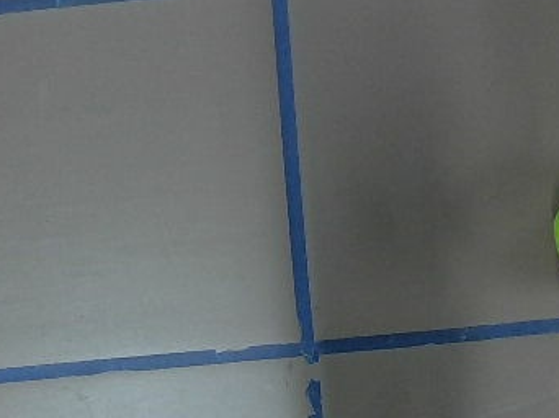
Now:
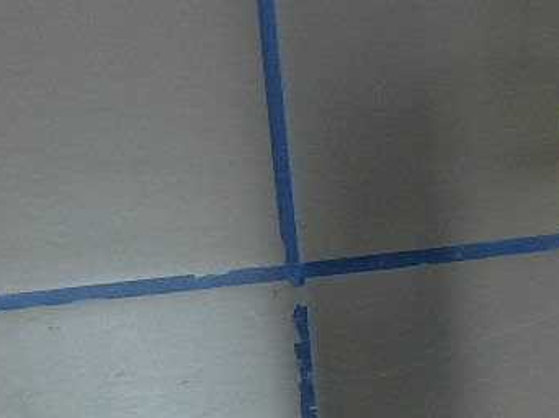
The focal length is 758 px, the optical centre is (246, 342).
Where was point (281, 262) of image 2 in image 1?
[297, 339]
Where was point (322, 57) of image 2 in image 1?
[338, 155]
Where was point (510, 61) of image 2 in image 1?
[511, 161]
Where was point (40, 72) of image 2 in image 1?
[78, 164]
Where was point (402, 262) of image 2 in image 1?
[410, 342]
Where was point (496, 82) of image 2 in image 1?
[497, 179]
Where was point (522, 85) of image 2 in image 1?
[522, 183]
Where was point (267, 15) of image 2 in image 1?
[288, 116]
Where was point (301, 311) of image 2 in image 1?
[315, 385]
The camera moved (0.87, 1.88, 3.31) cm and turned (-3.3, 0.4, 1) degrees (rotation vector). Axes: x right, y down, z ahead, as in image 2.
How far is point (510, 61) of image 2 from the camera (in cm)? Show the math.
Match in image 1: (511, 161)
Lens distortion: small
Corrected for the turn = (511, 161) rotated by (3.3, -0.4, -1) degrees = (506, 110)
Shift in y = 110 - 61 = 49 px
Pixels from centre = 110 - 342 = -232 px
Depth = (focal length * move down - pixels from centre * move ahead) / shift = (758 * 1.88 - (-232) * 3.31) / 49 = (1425.04 - (-767.92)) / 49 = 2192.96 / 49 = 44.8 cm
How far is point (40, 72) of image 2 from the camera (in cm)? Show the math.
Match in image 1: (78, 164)
Lens distortion: small
Corrected for the turn = (78, 164) rotated by (3.3, -0.4, -1) degrees = (66, 120)
Shift in y = 120 - 72 = 48 px
Pixels from centre = 120 - 342 = -222 px
Depth = (focal length * move down - pixels from centre * move ahead) / shift = (758 * 1.88 - (-222) * 3.31) / 48 = (1425.04 - (-734.82)) / 48 = 2159.86 / 48 = 45.0 cm
